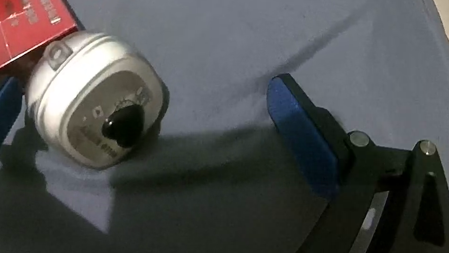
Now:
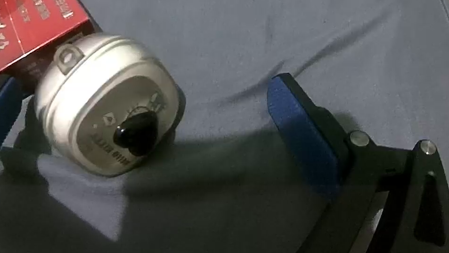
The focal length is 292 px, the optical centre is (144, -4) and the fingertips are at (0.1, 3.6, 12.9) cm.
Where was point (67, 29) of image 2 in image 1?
[54, 35]
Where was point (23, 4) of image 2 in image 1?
[11, 7]
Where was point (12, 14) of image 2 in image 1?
[0, 17]
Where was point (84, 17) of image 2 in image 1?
[70, 24]
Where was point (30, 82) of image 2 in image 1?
[22, 78]
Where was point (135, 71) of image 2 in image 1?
[121, 66]
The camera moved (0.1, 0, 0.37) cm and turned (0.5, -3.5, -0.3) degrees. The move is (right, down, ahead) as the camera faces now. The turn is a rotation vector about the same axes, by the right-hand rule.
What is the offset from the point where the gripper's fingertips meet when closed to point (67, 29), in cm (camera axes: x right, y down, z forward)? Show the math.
In image 1: (54, 35)
Lens distortion: small
With the camera's turn undone = (54, 35) rotated by (-0.5, 3.5, 0.3) degrees = (73, 37)
Disparity in y = 37 - 29 = 8 px, too small to triangulate
Estimated depth ≈ 11.3 cm
Right of the camera = (x - centre x) × depth / focal length = (67 - 144) × 11.3 / 292 = -3.0 cm
Down from the camera = (y - centre y) × depth / focal length = (29 - (-4)) × 11.3 / 292 = 1.3 cm
Offset = (right, down, depth) - fingertips = (-3.0, 1.3, 11.3) - (0.1, 3.6, 12.9) = (-3.1, -2.3, -1.6) cm
Would the fingertips close on that exact spot? no
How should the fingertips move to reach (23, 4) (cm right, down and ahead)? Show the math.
In image 1: (11, 7)
Lens distortion: too large to triangulate
Estimated depth ≈ 12.7 cm
Right of the camera ≈ -5.6 cm
Down from the camera ≈ 0.4 cm
Offset = (right, down, depth) - fingertips = (-5.6, 0.4, 12.7) - (0.1, 3.6, 12.9) = (-5.7, -3.2, -0.2) cm
Would the fingertips close on that exact spot? no
